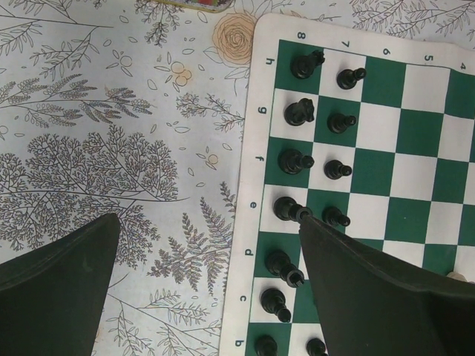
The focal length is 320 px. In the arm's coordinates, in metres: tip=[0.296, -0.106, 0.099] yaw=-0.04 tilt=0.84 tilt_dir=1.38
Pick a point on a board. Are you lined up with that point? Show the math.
Board: at (430, 198)
Going straight down, the gripper lands at: (191, 201)
Offset right in the picture ≈ 0.204 m
Offset up in the picture ≈ 0.001 m
Picture right, in the arm's axes = (cos(yaw), sin(yaw)) = (cos(-0.04), sin(-0.04)) = (0.999, -0.040)
Picture up, in the arm's axes = (-sin(yaw), cos(yaw)) = (0.040, 0.999)
Move = offset right × picture right + offset up × picture up = 0.204 × (0.999, -0.040) + 0.001 × (0.040, 0.999) = (0.204, -0.007) m
Goal = tip + move = (0.296, -0.106) + (0.204, -0.007) = (0.500, -0.113) m
Distance to move = √(0.204² + (-0.007)²) = 0.204 m
Lined up (within 0.02 m)? 0.204 ≥ 0.02, so no
